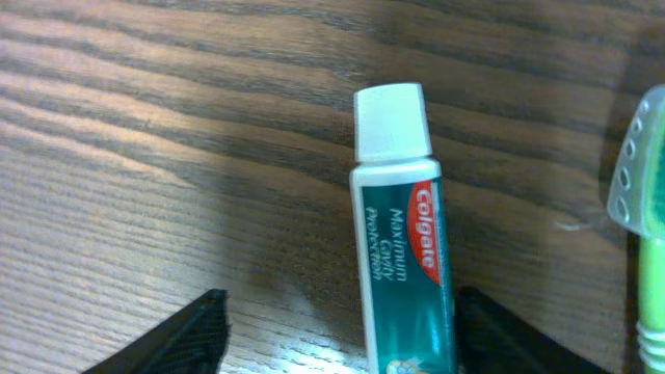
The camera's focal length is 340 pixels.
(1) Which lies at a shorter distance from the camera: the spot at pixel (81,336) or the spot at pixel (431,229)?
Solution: The spot at pixel (431,229).
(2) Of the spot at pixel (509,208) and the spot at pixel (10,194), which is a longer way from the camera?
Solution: The spot at pixel (10,194).
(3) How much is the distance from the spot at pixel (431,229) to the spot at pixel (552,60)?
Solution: 5.8 cm.
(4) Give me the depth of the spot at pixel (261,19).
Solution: 10.0 cm.
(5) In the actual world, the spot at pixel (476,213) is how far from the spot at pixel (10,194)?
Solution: 15.4 cm.
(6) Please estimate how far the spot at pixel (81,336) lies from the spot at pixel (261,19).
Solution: 12.3 cm.
